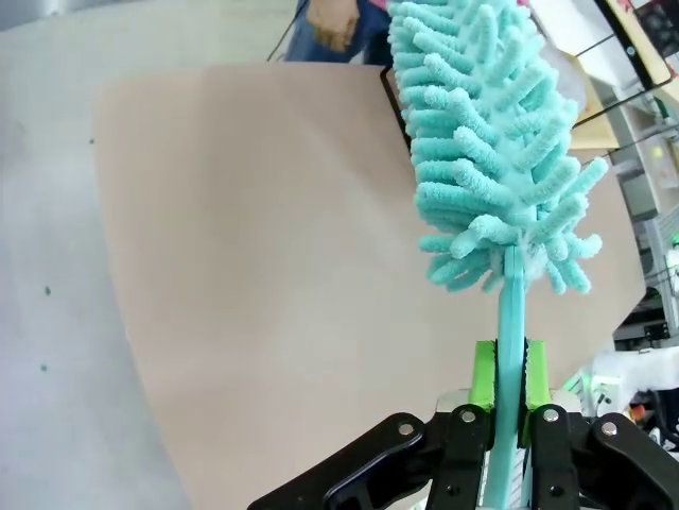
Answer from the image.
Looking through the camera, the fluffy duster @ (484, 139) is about 13.8 cm away.
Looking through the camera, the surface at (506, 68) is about 13.5 cm away.
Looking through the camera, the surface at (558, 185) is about 12.2 cm away.
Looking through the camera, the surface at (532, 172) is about 13.5 cm away.
